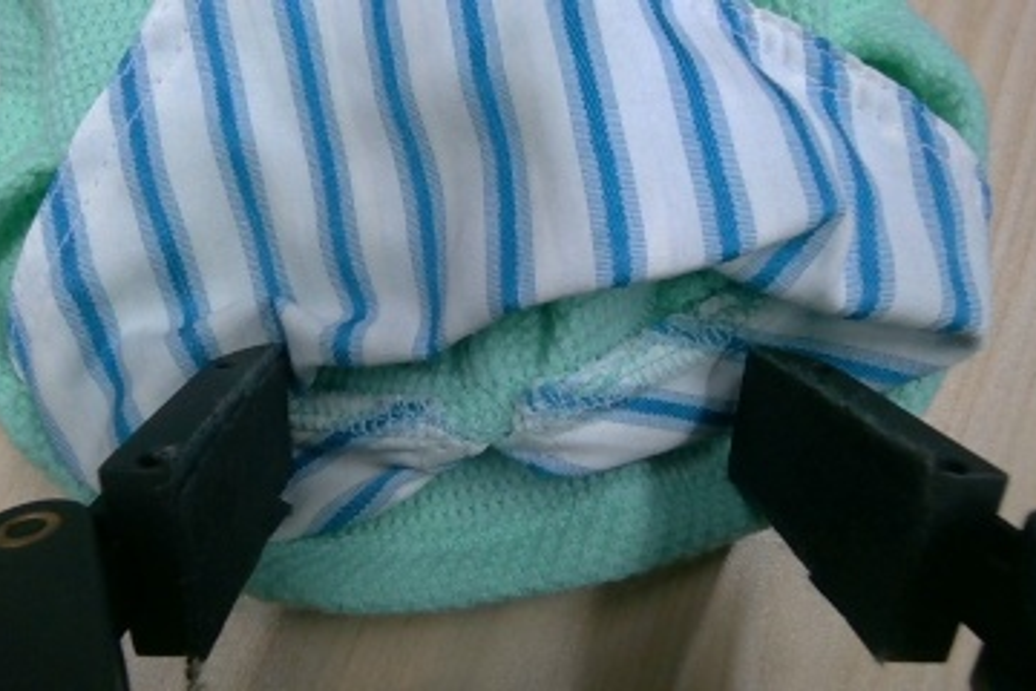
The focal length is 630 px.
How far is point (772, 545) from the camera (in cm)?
10.4
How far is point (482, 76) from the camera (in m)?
0.074
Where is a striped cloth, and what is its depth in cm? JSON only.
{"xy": [369, 171], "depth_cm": 7.9}
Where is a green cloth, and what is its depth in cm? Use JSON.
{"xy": [505, 534], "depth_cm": 9.0}
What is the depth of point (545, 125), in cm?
7.4
